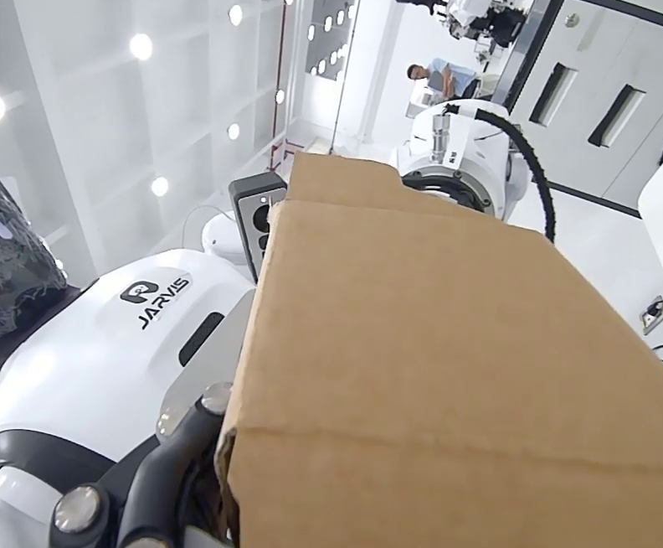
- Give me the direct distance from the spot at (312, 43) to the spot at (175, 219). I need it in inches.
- 139.0 inches
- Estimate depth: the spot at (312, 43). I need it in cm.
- 622.9 centimetres
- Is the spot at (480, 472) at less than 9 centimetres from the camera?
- yes
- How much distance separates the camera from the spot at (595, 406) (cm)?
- 7.6 centimetres
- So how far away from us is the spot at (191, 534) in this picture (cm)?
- 6.0 centimetres
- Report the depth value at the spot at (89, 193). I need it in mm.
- 3693 millimetres
